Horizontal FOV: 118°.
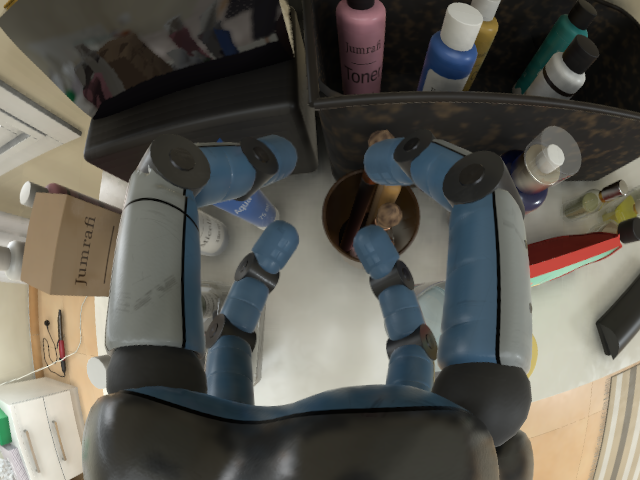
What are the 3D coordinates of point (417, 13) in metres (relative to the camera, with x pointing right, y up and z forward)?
(0.113, 0.262, 0.279)

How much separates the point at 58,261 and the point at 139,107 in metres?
0.17

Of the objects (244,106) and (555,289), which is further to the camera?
(555,289)

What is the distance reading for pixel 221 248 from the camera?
0.37 meters

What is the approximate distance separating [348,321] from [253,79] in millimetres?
278

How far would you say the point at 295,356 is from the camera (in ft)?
1.16

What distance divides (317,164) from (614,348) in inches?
19.21

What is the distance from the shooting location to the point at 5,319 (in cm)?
105.8

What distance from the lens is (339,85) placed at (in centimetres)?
40.2

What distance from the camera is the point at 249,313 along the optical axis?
0.13 metres

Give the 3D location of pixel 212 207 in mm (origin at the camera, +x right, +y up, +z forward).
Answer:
(-144, 44, 398)

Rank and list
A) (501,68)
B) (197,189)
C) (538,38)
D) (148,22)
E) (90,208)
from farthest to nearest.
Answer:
(501,68) > (538,38) > (90,208) > (148,22) > (197,189)

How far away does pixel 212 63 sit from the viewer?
9.05 inches

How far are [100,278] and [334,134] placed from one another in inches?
10.09

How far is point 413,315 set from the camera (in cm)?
12.8

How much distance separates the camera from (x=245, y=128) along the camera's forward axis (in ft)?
0.85

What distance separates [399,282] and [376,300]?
0.743 ft

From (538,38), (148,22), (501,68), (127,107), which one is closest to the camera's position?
(148,22)

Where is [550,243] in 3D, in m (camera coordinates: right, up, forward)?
(0.278, -0.004, 0.303)

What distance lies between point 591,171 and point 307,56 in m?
0.39

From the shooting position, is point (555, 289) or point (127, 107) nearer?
point (127, 107)

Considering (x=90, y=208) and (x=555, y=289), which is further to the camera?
(x=555, y=289)

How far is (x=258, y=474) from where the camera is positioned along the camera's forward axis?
26 millimetres
